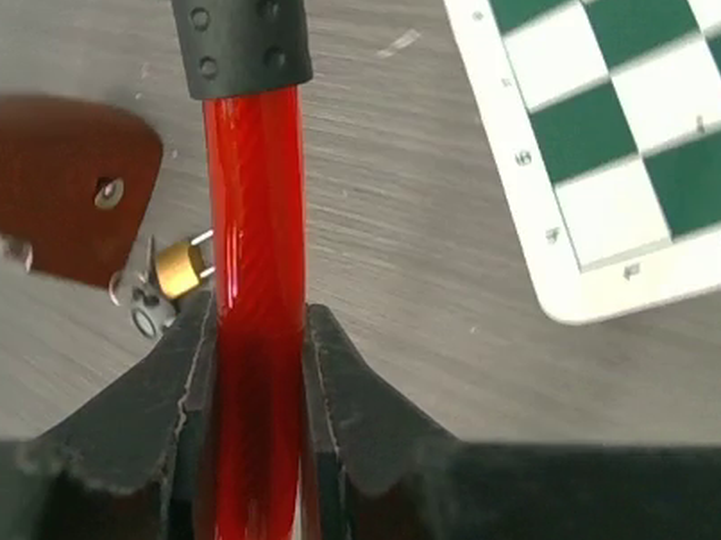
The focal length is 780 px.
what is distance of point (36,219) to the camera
Looks like 422 millimeters.
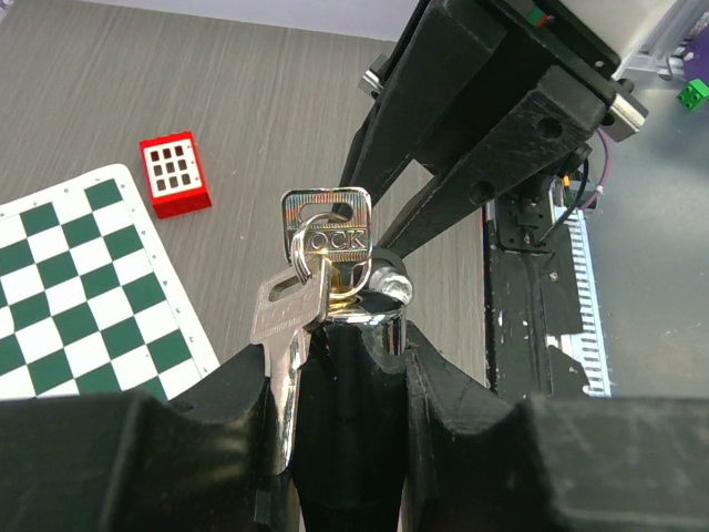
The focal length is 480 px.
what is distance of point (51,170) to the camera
Looks like 596 millimeters.
